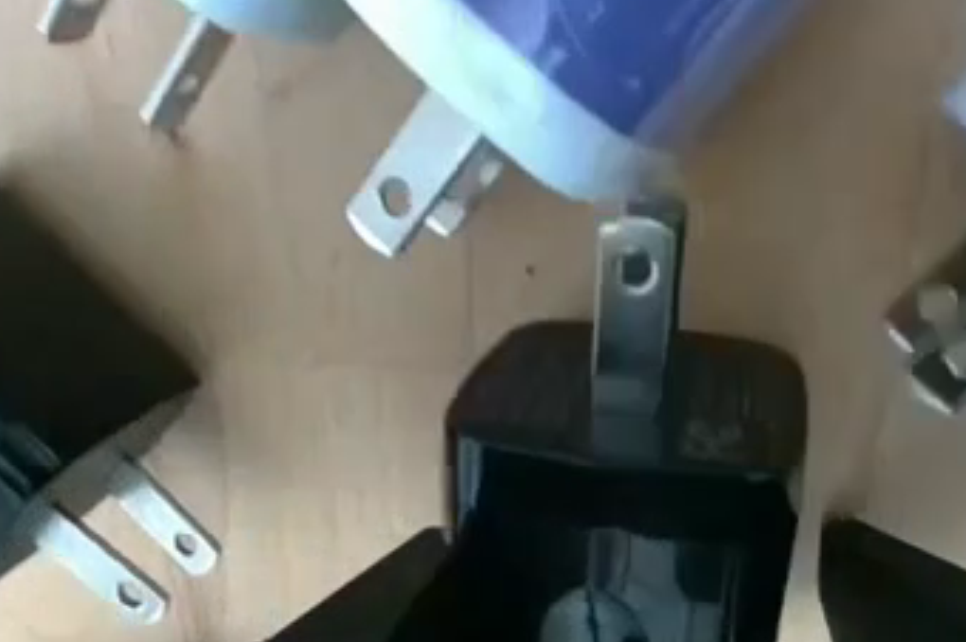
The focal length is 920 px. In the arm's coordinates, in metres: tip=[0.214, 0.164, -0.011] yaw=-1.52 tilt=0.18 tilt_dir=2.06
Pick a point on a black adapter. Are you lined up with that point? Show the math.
Black adapter: pixel (629, 566)
Going straight down, the gripper lands at: (641, 556)
Error right in the picture ≈ 0.001 m
Error up in the picture ≈ 0.012 m
Picture right, in the arm's axes = (cos(yaw), sin(yaw)) = (cos(-1.52), sin(-1.52)) = (0.051, -0.999)
Picture up, in the arm's axes = (-sin(yaw), cos(yaw)) = (0.999, 0.051)
Move = error right × picture right + error up × picture up = 0.001 × (0.051, -0.999) + 0.012 × (0.999, 0.051) = (0.012, 0.000) m
Target = tip + move = (0.214, 0.164) + (0.012, 0.000) = (0.226, 0.164) m
Distance to move = √(0.012² + 0.000²) = 0.012 m
Lined up (within 0.02 m)? 0.012 < 0.02, so yes
